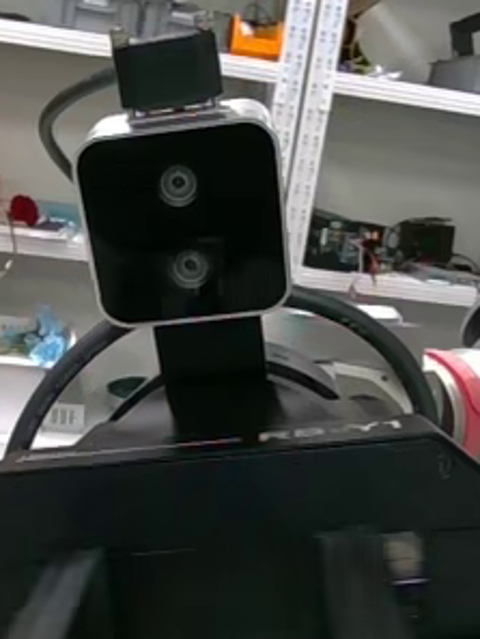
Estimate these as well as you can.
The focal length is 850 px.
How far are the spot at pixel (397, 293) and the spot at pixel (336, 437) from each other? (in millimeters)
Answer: Approximately 2675 mm.
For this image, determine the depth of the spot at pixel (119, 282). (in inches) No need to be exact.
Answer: Approximately 7 in.
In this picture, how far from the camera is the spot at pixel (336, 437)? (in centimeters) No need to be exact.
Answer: Approximately 17 cm.
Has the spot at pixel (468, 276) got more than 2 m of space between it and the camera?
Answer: Yes.
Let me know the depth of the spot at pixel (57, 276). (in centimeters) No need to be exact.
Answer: Approximately 290 cm.
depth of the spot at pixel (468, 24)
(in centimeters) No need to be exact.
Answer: Approximately 283 cm.
